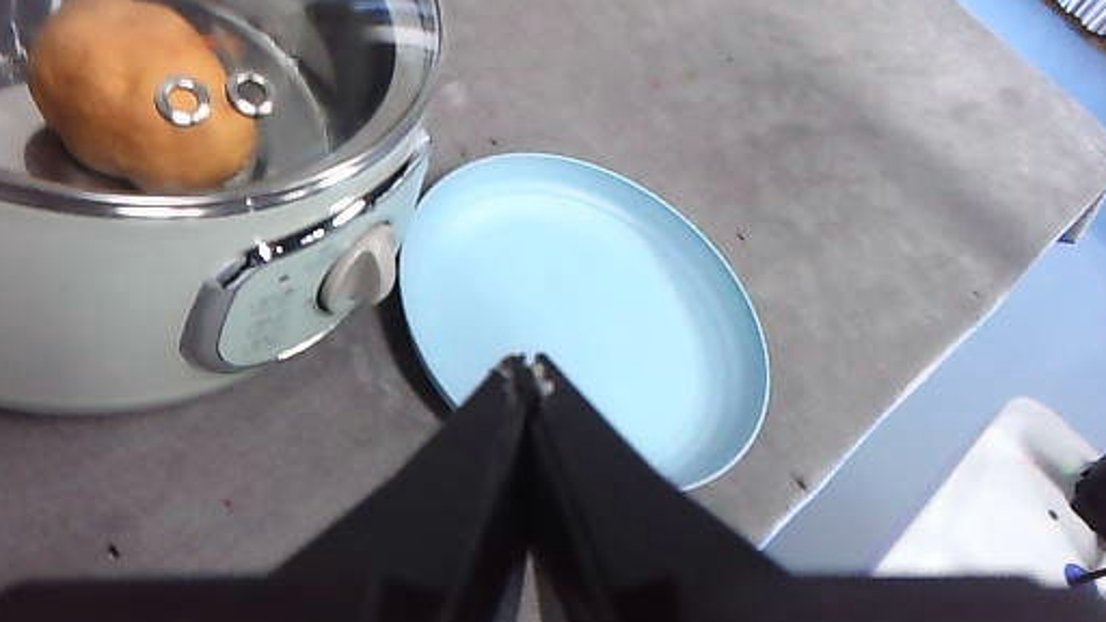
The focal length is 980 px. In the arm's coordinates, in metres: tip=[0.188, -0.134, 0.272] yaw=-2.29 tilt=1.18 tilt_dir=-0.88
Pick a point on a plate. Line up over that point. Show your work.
Plate: pixel (586, 316)
Spot straight below the gripper: below the picture
Offset right in the picture ≈ 0.129 m
Offset up in the picture ≈ 0.238 m
Picture right, in the arm's axes = (cos(yaw), sin(yaw)) = (cos(-2.29), sin(-2.29)) = (-0.659, -0.752)
Picture up, in the arm's axes = (-sin(yaw), cos(yaw)) = (0.752, -0.659)
Move = offset right * picture right + offset up * picture up = 0.129 * (-0.659, -0.752) + 0.238 * (0.752, -0.659) = (0.094, -0.254) m
Target = tip + move = (0.188, -0.134) + (0.094, -0.254) = (0.282, -0.388) m
Distance to move = sqrt(0.094^2 + (-0.254)^2) = 0.271 m
Lined up before the move (within 0.02 m)? 0.271 >= 0.02, so no
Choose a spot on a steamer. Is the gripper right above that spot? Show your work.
Steamer: pixel (78, 275)
Spot straight below the gripper: below the picture
Offset right in the picture ≈ -0.087 m
Offset up in the picture ≈ 0.121 m
Picture right, in the arm's axes = (cos(yaw), sin(yaw)) = (cos(-2.29), sin(-2.29)) = (-0.659, -0.752)
Picture up, in the arm's axes = (-sin(yaw), cos(yaw)) = (0.752, -0.659)
Move = offset right * picture right + offset up * picture up = -0.087 * (-0.659, -0.752) + 0.121 * (0.752, -0.659) = (0.148, -0.014) m
Target = tip + move = (0.188, -0.134) + (0.148, -0.014) = (0.336, -0.148) m
Distance to move = sqrt(0.148^2 + (-0.014)^2) = 0.149 m
Lined up (within 0.02 m)? 0.149 >= 0.02, so no
